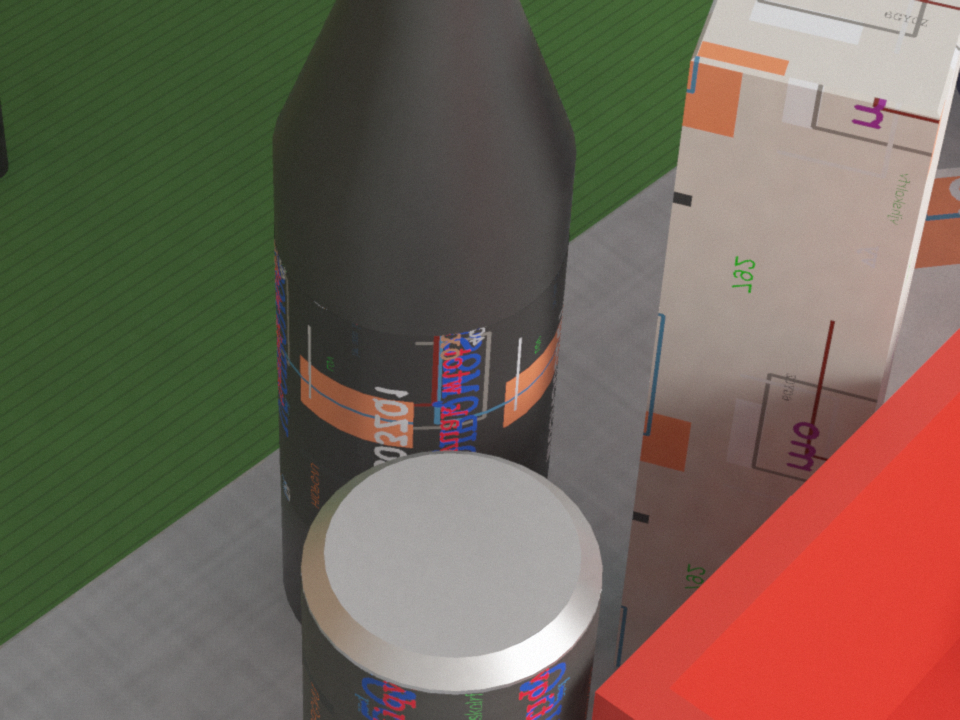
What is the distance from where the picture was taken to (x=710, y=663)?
0.496 meters

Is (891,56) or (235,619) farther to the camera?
(235,619)

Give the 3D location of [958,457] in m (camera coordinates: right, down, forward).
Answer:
(0.096, 0.020, 0.556)

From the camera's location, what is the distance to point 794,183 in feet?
1.666

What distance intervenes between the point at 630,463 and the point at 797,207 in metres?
0.171

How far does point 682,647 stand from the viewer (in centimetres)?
49.0

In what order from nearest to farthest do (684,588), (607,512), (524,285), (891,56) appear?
(891,56) → (524,285) → (684,588) → (607,512)

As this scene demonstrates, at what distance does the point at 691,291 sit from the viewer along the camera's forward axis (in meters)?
0.536

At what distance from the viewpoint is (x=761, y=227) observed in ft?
1.700

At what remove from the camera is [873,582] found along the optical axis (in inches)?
21.83

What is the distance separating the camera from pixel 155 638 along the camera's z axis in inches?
24.94

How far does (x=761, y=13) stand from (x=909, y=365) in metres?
0.213

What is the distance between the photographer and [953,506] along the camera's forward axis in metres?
0.573

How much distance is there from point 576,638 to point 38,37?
1.446 metres

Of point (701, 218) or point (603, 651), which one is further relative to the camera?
point (603, 651)

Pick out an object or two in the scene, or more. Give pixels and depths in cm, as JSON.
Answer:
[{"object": "box", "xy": [780, 268], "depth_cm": 52.5}]

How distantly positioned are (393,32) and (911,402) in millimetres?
122

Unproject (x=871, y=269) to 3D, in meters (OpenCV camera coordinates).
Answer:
(0.073, -0.017, 0.518)
